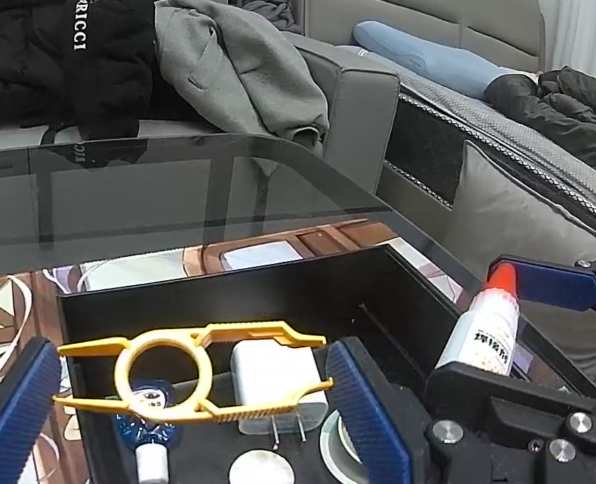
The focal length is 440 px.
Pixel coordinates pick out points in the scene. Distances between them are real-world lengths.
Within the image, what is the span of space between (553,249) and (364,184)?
530mm

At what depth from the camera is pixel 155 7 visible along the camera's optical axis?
2.516ft

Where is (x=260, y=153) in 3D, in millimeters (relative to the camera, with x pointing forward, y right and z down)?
(551, -47, -114)

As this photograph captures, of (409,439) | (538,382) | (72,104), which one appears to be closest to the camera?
(409,439)

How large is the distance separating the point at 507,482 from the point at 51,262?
0.31 metres

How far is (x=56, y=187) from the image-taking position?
37.6 cm

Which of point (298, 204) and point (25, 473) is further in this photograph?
point (298, 204)

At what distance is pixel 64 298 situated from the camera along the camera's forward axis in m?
0.15

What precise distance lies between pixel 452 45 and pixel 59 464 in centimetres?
208.2

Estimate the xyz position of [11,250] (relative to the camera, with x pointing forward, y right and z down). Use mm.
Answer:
(279, -216, 8)

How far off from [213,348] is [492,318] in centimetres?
13.8

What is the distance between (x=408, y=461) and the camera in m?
0.07

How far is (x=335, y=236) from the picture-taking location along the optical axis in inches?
15.56

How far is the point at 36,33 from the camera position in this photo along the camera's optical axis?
668 mm

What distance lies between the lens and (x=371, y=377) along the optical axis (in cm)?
10.1

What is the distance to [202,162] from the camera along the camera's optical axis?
489 mm

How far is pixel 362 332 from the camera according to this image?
0.26 m

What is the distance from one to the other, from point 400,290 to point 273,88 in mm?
733

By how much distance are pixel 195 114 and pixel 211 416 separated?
0.80 meters

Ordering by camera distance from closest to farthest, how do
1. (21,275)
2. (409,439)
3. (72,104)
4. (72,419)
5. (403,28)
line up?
(409,439)
(72,419)
(21,275)
(72,104)
(403,28)

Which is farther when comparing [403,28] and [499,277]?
[403,28]

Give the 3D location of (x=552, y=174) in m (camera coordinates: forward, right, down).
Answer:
(0.799, 0.548, -0.131)

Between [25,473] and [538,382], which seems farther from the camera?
[538,382]
